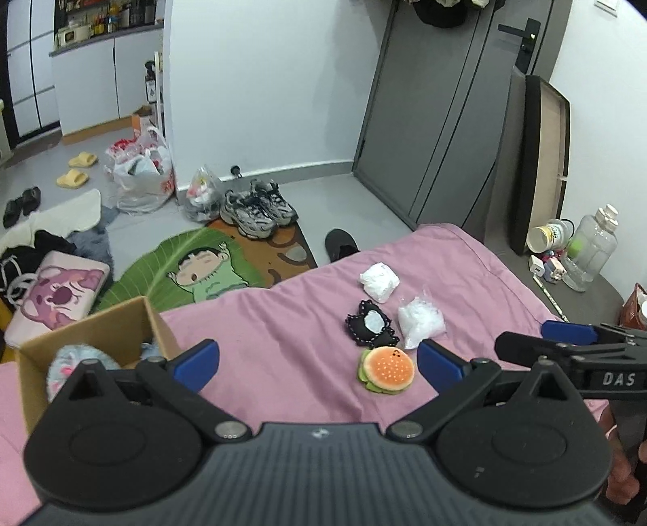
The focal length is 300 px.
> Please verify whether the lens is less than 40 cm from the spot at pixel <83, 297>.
no
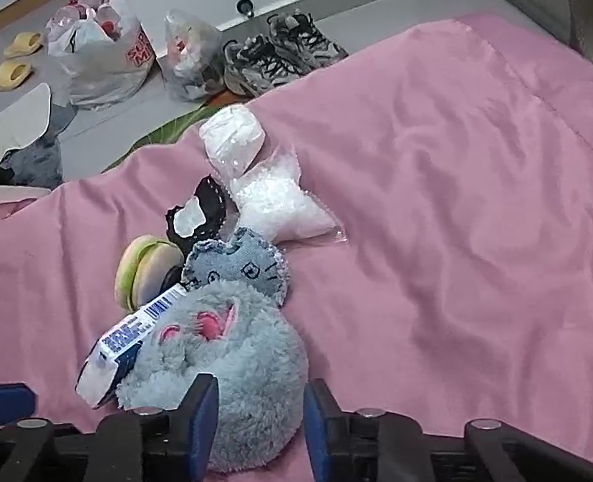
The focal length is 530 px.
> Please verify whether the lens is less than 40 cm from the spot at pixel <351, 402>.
yes
